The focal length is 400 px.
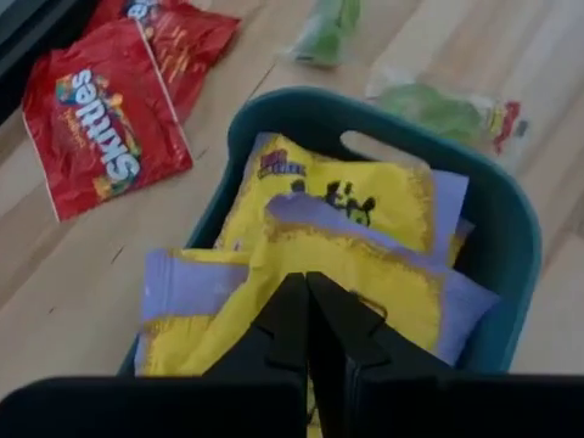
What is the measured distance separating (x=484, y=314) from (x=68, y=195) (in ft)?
0.588

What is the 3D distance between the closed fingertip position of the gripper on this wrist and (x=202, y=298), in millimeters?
29

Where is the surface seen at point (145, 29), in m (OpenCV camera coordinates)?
(-0.074, -0.095, 0.192)

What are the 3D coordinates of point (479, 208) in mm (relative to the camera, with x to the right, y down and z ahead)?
(62, -3, 136)

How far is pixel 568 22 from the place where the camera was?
0.699 feet

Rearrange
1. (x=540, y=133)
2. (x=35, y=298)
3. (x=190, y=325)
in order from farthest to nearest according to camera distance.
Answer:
(x=540, y=133) → (x=35, y=298) → (x=190, y=325)

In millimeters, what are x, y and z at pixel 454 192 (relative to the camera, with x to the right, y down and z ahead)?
(51, -8, 128)

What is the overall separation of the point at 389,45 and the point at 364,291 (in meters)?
0.146

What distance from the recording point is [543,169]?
0.630 feet

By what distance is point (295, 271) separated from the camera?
0.112 meters

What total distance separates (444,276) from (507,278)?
2.0 centimetres

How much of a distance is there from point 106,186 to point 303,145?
0.326 feet

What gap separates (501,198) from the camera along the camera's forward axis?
0.422 feet

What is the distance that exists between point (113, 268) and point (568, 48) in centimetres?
24.9

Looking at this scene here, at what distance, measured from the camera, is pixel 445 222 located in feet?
0.417

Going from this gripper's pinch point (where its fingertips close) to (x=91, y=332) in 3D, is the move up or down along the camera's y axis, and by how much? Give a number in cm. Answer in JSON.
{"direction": "down", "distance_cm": 3.0}

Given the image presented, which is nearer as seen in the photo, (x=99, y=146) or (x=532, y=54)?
(x=99, y=146)

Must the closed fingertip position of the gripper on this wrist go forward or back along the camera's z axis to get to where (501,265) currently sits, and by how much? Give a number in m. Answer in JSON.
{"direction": "forward", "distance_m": 0.019}

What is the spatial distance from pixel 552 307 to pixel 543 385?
16.8cm

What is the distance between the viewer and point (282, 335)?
0.070 meters

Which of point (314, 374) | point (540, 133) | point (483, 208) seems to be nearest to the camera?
point (314, 374)

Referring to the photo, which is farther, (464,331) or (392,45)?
(392,45)

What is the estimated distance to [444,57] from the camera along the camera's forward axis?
0.206 metres

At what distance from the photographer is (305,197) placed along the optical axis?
12.1cm

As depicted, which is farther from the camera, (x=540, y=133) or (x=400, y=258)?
(x=540, y=133)

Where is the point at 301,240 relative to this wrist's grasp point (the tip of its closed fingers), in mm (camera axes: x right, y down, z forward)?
(1, -14, 6)

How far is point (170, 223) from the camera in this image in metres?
0.180
